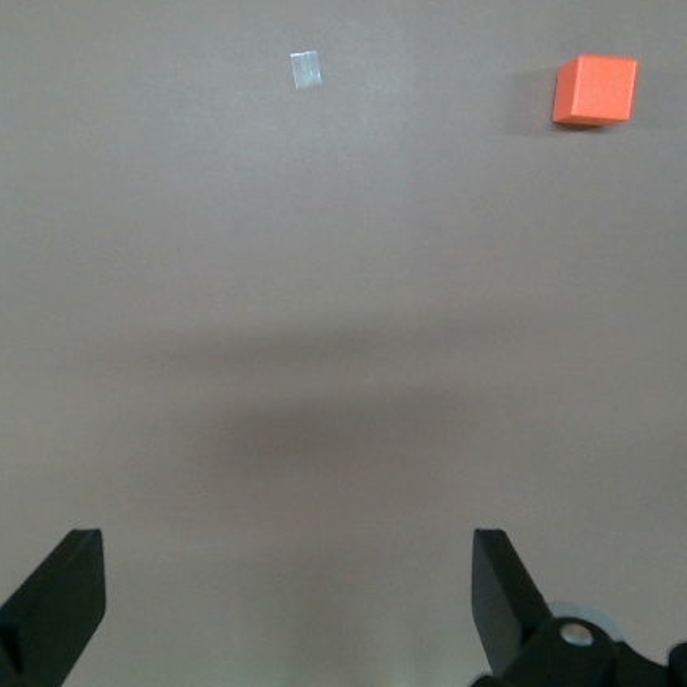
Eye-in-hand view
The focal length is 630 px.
How wide do my fingers need to spread to hold the red block?
1: 122 millimetres 2: 61 millimetres
Answer: 2: 61 millimetres
